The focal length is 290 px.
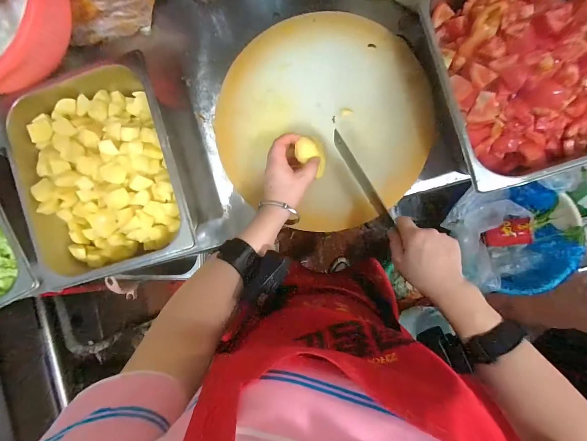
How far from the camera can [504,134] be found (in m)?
0.399

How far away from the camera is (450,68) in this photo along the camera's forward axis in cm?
41.2

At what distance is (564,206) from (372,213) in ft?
1.854

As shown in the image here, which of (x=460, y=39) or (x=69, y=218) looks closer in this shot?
(x=460, y=39)

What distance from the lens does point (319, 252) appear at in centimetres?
46.2

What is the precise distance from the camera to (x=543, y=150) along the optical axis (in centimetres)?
39.8

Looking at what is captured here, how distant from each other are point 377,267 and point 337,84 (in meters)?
0.298

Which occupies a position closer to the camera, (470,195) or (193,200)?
(193,200)

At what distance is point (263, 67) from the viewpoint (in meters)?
0.464

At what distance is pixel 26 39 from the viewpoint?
37.5 cm

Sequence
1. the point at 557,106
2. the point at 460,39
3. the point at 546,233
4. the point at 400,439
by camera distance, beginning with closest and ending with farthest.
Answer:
1. the point at 400,439
2. the point at 557,106
3. the point at 460,39
4. the point at 546,233

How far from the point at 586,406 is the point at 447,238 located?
199mm

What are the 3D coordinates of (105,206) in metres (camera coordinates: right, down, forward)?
(-0.292, -0.022, 0.449)

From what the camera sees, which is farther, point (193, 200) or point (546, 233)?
point (546, 233)

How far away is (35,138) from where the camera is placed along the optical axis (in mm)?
468

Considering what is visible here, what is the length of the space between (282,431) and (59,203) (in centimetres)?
50.1

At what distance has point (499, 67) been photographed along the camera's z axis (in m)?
0.372

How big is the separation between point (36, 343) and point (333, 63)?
975 mm

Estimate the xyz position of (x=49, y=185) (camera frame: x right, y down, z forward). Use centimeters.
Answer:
(-38.5, -5.6, 45.8)

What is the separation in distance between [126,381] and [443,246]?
350 mm

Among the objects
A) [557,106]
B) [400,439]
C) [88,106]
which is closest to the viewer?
[400,439]

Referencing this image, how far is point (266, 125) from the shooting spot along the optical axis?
0.465 m

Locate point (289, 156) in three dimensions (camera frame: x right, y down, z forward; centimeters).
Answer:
(-0.5, -9.8, 44.5)
